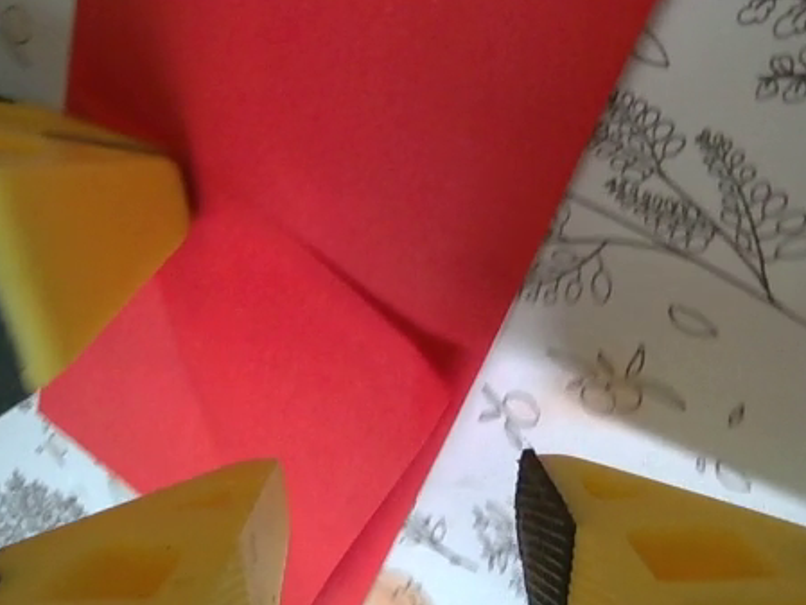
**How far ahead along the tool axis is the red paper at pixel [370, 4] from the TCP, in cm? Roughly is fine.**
4 centimetres

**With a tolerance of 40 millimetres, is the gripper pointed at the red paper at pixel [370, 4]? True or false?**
false

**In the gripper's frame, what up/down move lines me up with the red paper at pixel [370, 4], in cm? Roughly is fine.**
up by 6 centimetres

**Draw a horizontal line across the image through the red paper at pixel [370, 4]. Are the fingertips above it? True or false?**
false

